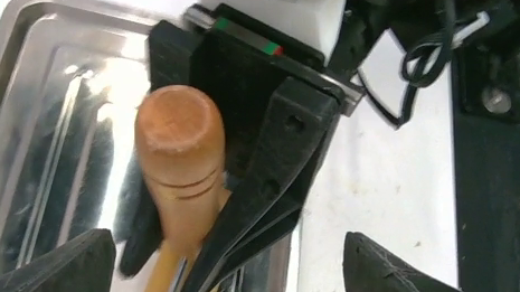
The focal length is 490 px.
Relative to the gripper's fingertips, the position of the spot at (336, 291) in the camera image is lower.
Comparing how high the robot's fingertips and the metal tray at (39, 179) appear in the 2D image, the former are lower.
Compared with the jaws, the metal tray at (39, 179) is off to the left.
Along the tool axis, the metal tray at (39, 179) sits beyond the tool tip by 15 cm.
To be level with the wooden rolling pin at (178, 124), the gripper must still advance 2 cm.
